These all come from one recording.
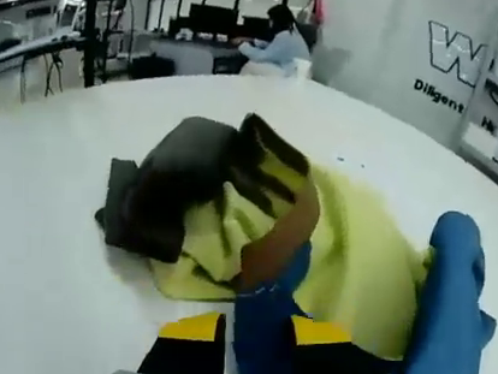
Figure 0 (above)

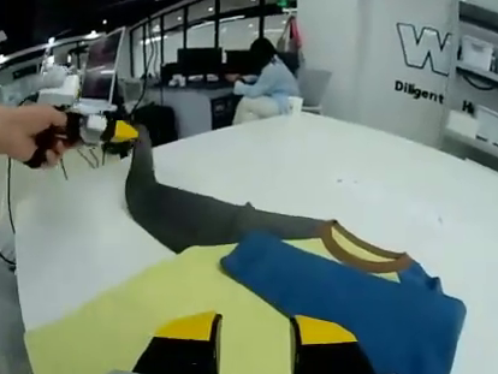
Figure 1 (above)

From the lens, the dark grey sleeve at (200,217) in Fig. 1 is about 0.39 meters away.
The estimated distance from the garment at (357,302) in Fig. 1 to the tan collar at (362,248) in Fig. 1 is 0.10 meters.
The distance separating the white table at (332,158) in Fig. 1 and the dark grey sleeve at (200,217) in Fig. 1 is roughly 0.40 meters.
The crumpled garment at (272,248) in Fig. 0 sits 0.12 meters from the camera.
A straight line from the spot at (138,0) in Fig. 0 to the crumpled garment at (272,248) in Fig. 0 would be 6.83 meters long.
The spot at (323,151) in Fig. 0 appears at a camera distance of 0.35 meters.
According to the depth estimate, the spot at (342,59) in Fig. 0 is 1.95 meters from the camera.
